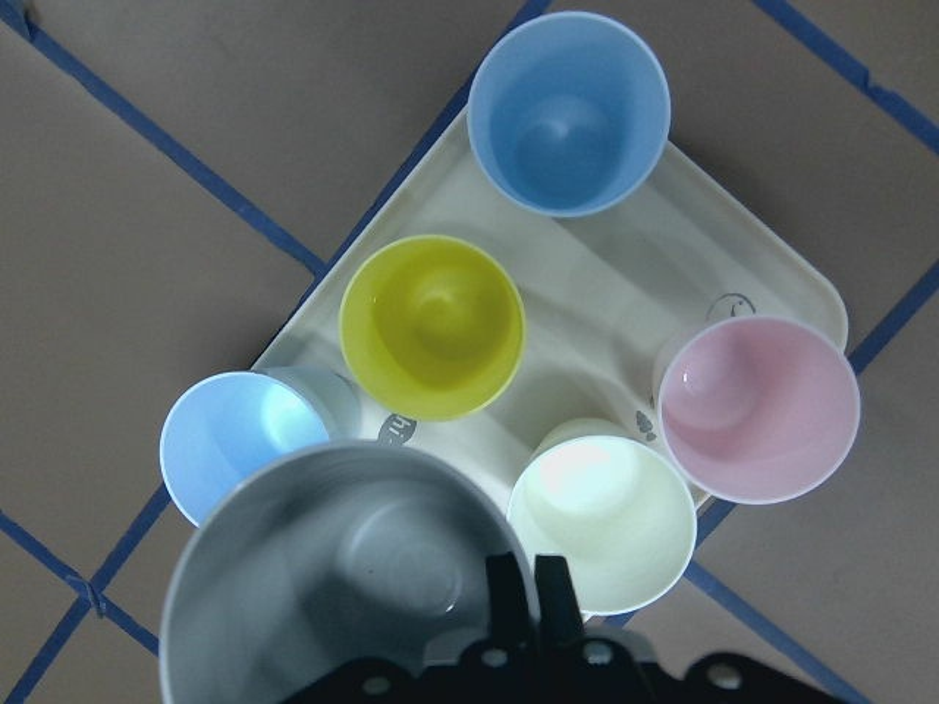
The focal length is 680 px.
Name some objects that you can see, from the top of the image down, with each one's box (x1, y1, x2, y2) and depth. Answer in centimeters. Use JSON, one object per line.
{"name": "light blue cup", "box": [468, 12, 671, 217], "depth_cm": 31.3}
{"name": "white tray", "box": [255, 111, 848, 509], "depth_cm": 34.3}
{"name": "yellow cup", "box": [339, 235, 525, 421], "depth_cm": 34.8}
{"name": "pink cup", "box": [657, 315, 860, 505], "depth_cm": 32.6}
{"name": "light blue cup", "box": [160, 367, 358, 527], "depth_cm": 33.3}
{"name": "white cup", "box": [508, 418, 697, 616], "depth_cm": 33.8}

